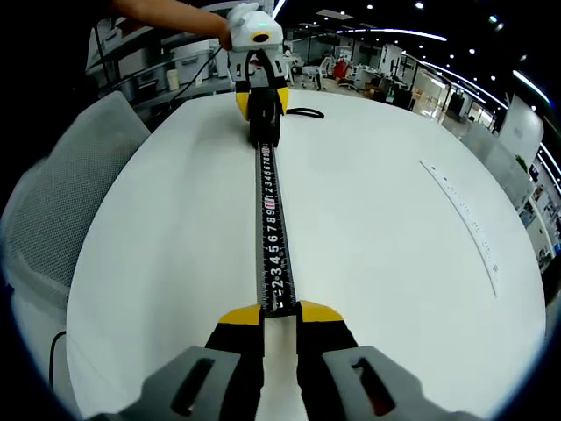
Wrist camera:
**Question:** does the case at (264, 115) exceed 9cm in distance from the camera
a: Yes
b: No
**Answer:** a

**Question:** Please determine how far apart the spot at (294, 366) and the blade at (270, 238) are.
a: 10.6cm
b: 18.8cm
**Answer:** a

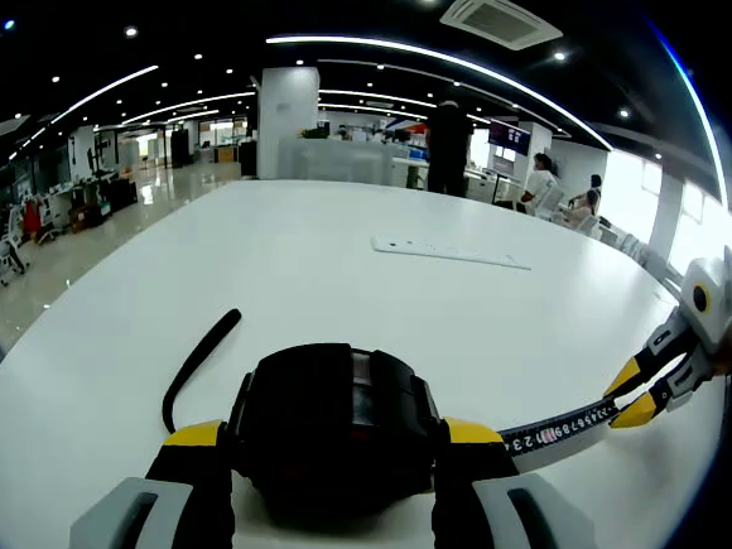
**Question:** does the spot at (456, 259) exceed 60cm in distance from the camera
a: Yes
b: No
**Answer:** b

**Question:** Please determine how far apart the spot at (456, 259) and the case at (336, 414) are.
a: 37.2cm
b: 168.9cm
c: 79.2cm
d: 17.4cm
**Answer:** a

